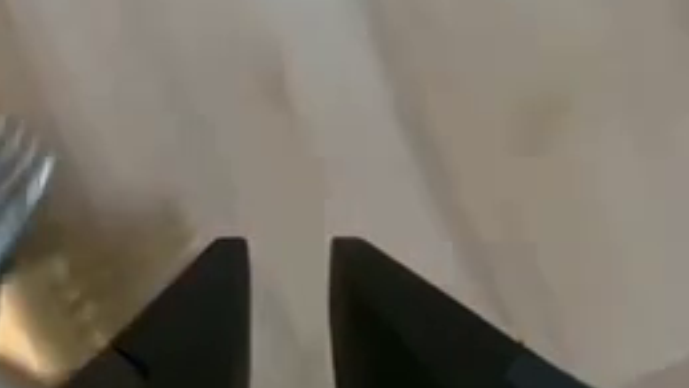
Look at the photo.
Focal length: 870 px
Input: Please report the distance between the lens and the spot at pixel x=78, y=384. (Unit: cm) Tell me briefly.
Output: About 6.8cm.
Input: What depth does the camera see the spot at pixel x=429, y=171 at in cm? Tell me briefly.
Output: 20.3cm.
Input: how far is it the spot at pixel x=429, y=171 to the spot at pixel x=78, y=384
(Unit: cm) Tell me briefly.
Output: It comes to 14.2cm.
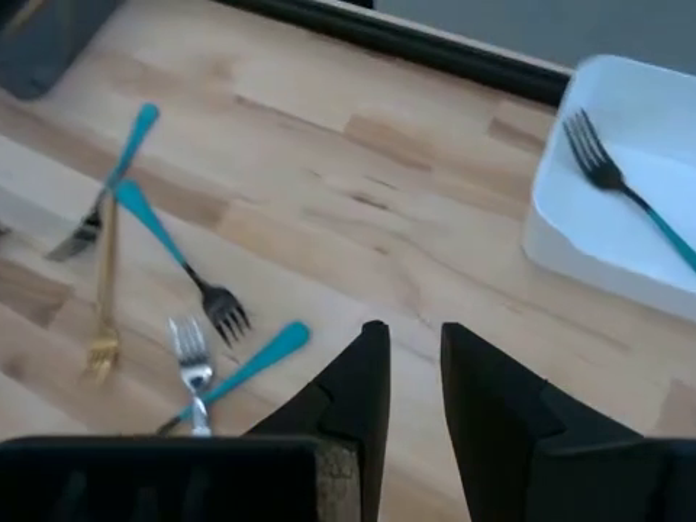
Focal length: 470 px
Input: Please report the distance between the lens and the spot at pixel x=376, y=408. (Unit: cm) Tell me briefly.
Output: About 7.1cm.
Input: What depth does the camera see the spot at pixel x=508, y=467 at in cm? Tell me briefly.
Output: 6.3cm.
Input: how far is it the spot at pixel x=376, y=408 to the spot at pixel x=131, y=113
(Unit: cm) Tell me briefly.
Output: It comes to 48.1cm.
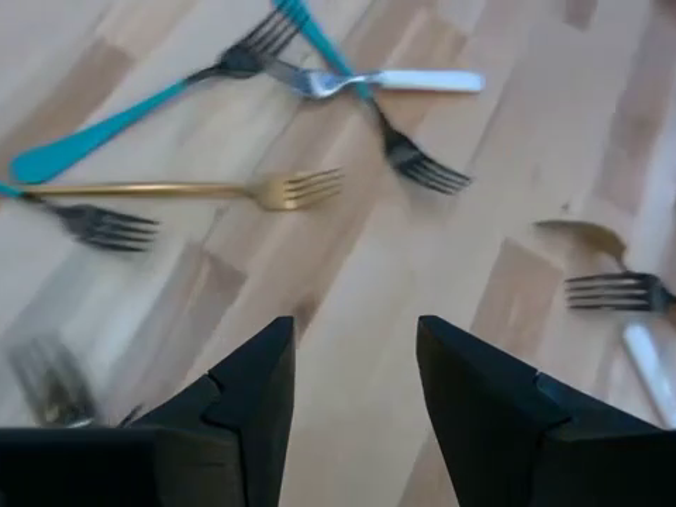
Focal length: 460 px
Input: Please report the distance between the lens and the spot at pixel x=227, y=96. (Unit: cm) Tell me briefly.
Output: About 29.2cm.
Input: What depth does the camera see the spot at pixel x=72, y=173 at in cm? Tell me briefly.
Output: 24.9cm.
Input: how far is it the spot at pixel x=659, y=55 to the spot at pixel x=72, y=173
(Unit: cm) Tell me briefly.
Output: It comes to 48.9cm.
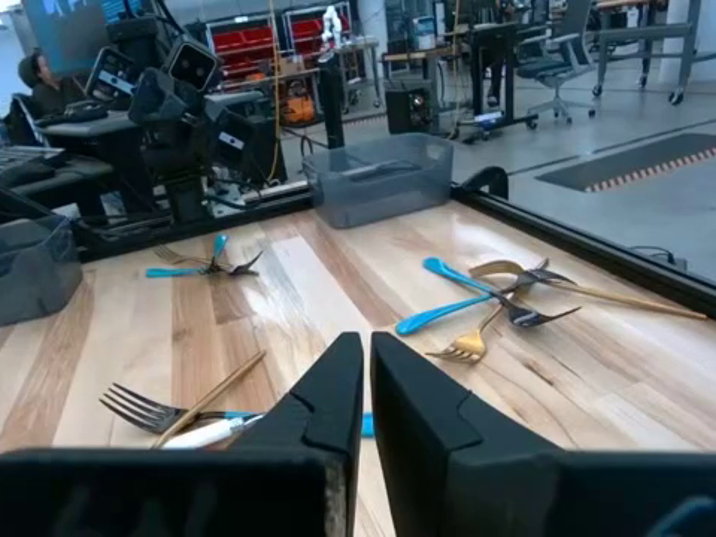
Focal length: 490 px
Input: Please report the distance between the lens and the spot at pixel x=167, y=249. (Unit: cm) Tell me briefly.
Output: About 67.2cm.
Input: What depth does the camera see the spot at pixel x=36, y=184 at in cm? Tell me briefly.
Output: 99.3cm.
Input: how far is it the spot at pixel x=618, y=170 to the spot at pixel x=172, y=69
(Unit: cm) Tell me briefly.
Output: It comes to 341.1cm.
